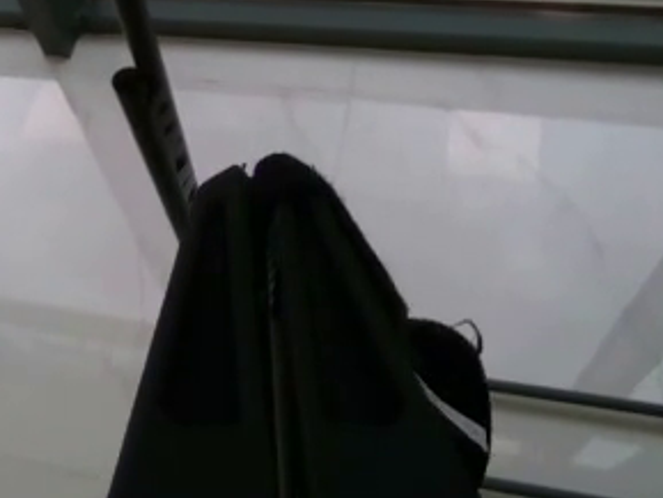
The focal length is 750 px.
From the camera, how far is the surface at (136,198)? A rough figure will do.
139 centimeters.
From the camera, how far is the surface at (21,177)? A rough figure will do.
141 centimeters.
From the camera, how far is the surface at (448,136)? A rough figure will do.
144 centimeters.
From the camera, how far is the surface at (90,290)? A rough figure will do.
130 centimeters.
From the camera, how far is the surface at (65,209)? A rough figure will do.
138 centimeters.
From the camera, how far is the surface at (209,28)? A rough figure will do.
153 centimeters.
